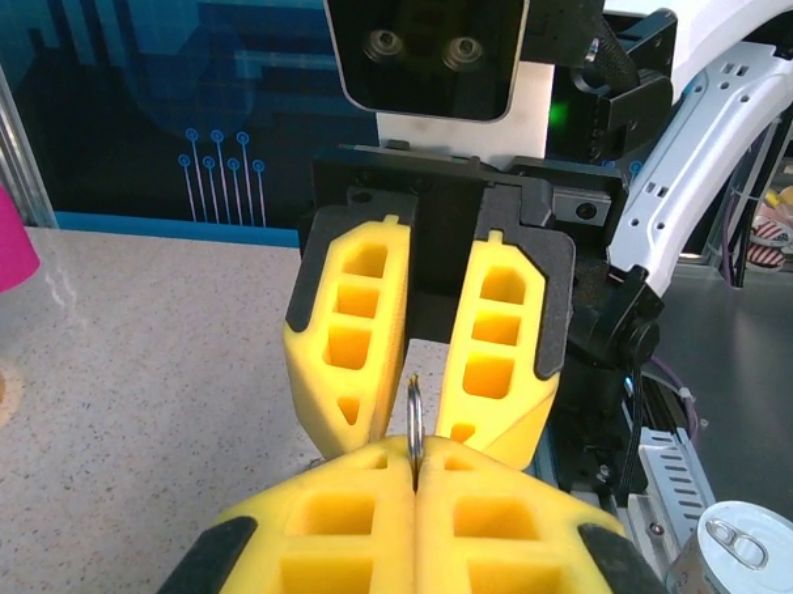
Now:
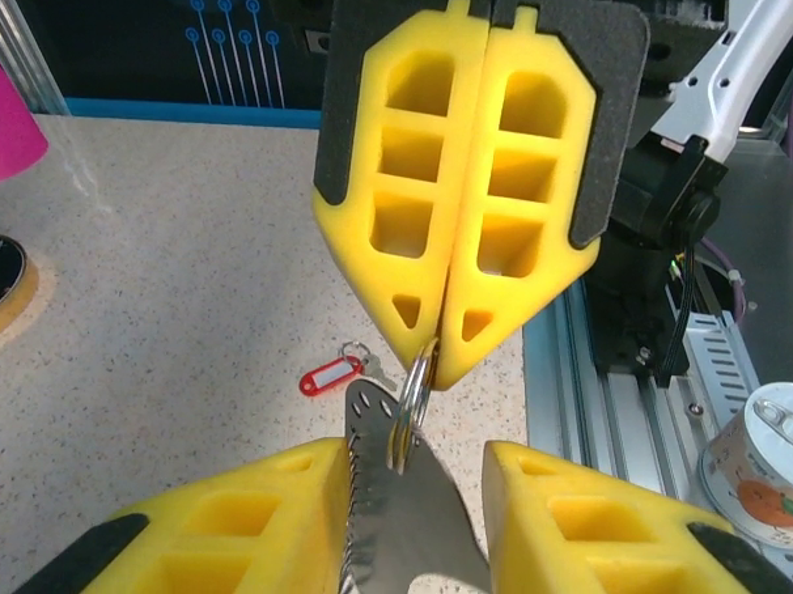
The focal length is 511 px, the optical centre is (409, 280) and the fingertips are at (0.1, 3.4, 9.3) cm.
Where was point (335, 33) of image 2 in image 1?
[313, 231]
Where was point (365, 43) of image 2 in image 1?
[330, 237]
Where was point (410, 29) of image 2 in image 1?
[359, 231]
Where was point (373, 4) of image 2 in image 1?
[338, 218]
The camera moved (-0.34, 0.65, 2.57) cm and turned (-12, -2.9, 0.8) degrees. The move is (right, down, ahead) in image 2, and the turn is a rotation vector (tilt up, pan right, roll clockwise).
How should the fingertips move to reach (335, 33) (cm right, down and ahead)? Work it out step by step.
Match in image 1: (313, 231)
Lens distortion: small
Corrected for the turn = (313, 231) rotated by (12, 2.9, -0.8) degrees = (335, 121)
Parallax in y = 121 - 33 = 88 px
Pixels from centre = 121 - 280 = -159 px
Depth = (focal length · move down - pixels from centre · move ahead) / parallax = (511 · 0.65 - (-159) · 2.57) / 88 = (332.15 - (-408.63)) / 88 = 740.78 / 88 = 8.4 cm
Right of the camera = (x - centre x) · depth / focal length = (335 - 409) · 8.4 / 511 = -1.2 cm
Down from the camera = (y - centre y) · depth / focal length = (33 - 280) · 8.4 / 511 = -4.1 cm
From the fingertips = (right, down, depth) - fingertips = (-1.2, -4.1, 8.4) - (0.1, 3.4, 9.3) = (-1.3, -7.5, -0.9) cm
Would the fingertips close on that exact spot? no
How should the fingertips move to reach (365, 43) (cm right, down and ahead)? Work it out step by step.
Match in image 1: (330, 237)
Lens distortion: small
Corrected for the turn = (330, 237) rotated by (12, 2.9, -0.8) degrees = (352, 127)
Parallax in y = 127 - 43 = 84 px
Pixels from centre = 127 - 280 = -153 px
Depth = (focal length · move down - pixels from centre · move ahead) / parallax = (511 · 0.65 - (-153) · 2.57) / 84 = (332.15 - (-393.21)) / 84 = 725.36 / 84 = 8.6 cm
Right of the camera = (x - centre x) · depth / focal length = (365 - 409) · 8.6 / 511 = -0.7 cm
Down from the camera = (y - centre y) · depth / focal length = (43 - 280) · 8.6 / 511 = -4.0 cm
From the fingertips = (right, down, depth) - fingertips = (-0.7, -4.0, 8.6) - (0.1, 3.4, 9.3) = (-0.8, -7.4, -0.7) cm
Would the fingertips close on that exact spot? no
